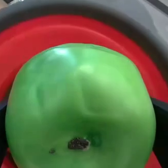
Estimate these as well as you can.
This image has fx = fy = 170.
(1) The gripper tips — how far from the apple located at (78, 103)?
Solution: 0.043 metres
